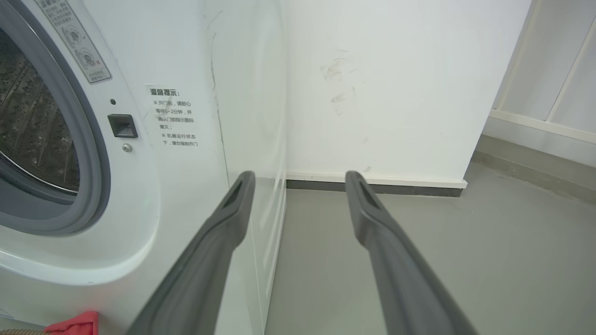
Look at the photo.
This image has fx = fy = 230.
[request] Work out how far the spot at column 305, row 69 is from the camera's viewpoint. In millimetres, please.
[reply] 746 millimetres
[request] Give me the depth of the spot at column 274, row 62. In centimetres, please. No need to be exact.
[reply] 44 centimetres
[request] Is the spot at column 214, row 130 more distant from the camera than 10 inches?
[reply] no
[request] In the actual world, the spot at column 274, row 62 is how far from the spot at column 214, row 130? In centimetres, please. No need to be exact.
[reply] 31 centimetres
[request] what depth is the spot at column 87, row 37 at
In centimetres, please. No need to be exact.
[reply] 17 centimetres
